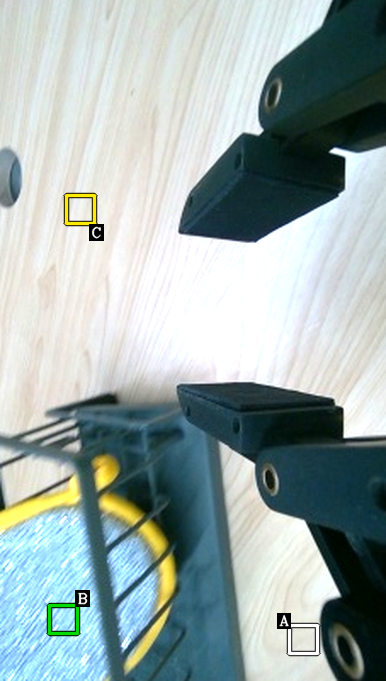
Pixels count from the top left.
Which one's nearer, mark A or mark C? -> Between mark A and mark C, the one more in the foreground is mark A.
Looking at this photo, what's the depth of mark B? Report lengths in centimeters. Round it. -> The z-distance from the camera to mark B is 22 cm.
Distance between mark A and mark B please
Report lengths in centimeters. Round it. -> As the crow flies, mark A to mark B is 15 cm.
